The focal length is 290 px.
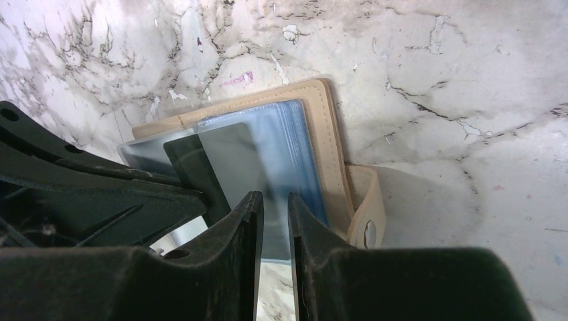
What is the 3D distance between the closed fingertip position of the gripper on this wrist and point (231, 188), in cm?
3.2

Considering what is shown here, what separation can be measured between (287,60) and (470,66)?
7.2 centimetres

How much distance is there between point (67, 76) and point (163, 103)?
6.09 inches

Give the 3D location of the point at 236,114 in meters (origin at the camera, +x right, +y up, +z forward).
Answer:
(-0.025, 0.025, 0.148)

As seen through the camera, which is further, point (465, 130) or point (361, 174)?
point (361, 174)

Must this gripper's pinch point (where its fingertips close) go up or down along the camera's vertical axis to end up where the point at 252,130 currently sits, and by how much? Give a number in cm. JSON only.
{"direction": "up", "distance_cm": 3.5}

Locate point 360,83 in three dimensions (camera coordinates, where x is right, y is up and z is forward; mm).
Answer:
(30, 32, 117)

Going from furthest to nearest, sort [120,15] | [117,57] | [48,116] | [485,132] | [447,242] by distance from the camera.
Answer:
1. [48,116]
2. [117,57]
3. [120,15]
4. [447,242]
5. [485,132]

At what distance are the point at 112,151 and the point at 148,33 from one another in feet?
0.478

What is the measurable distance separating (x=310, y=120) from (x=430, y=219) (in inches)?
2.58

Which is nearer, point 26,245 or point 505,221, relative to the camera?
point 505,221

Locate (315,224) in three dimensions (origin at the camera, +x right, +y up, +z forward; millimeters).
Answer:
(10, -21, 98)

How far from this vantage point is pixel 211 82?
0.166 metres

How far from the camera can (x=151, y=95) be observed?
0.677 ft

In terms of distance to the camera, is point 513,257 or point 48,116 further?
point 48,116

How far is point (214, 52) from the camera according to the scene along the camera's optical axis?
15.7 centimetres

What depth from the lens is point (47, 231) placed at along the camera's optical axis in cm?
15.0

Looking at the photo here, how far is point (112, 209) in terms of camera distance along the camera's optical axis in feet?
0.520

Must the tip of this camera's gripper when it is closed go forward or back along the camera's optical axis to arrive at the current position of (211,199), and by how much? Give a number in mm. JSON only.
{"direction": "forward", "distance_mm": 25}

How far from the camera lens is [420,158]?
0.113 metres

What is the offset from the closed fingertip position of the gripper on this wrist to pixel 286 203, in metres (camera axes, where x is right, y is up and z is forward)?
(0.006, -0.003, 0.003)

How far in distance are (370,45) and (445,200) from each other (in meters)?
0.067

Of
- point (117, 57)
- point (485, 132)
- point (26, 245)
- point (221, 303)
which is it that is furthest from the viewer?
point (117, 57)

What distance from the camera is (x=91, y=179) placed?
15.1 centimetres

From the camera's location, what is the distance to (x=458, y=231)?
0.115m

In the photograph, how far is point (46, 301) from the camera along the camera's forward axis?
0.097 feet

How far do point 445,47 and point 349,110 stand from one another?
0.041 meters
